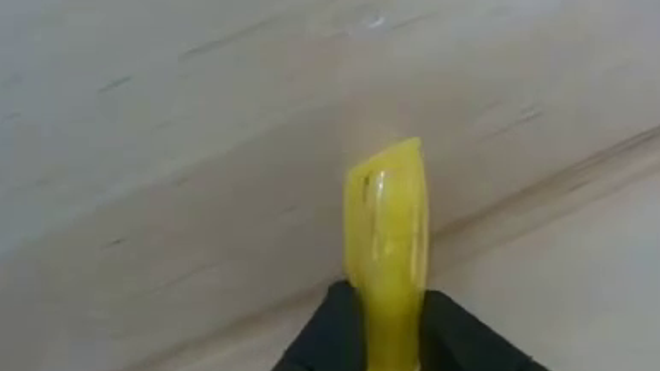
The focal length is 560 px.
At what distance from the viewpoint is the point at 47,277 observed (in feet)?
0.309

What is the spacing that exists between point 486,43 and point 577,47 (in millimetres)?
15

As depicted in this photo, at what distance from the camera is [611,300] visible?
0.097m

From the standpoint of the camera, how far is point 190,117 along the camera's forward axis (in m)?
0.089

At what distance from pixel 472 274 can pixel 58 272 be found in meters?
0.071

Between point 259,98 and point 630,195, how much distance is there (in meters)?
0.064

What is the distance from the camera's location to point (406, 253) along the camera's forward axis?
9.3 centimetres

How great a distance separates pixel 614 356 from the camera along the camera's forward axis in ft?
0.327

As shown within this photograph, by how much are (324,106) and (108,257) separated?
0.044 metres

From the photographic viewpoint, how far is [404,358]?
0.098 metres

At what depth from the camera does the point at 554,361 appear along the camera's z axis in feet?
0.327

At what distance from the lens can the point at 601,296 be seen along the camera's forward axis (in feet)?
0.318

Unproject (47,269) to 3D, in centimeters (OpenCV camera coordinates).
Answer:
(-4.8, 1.4, 9.4)

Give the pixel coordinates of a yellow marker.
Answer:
(385, 238)

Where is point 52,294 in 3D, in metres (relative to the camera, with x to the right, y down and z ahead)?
(-0.048, 0.019, 0.095)
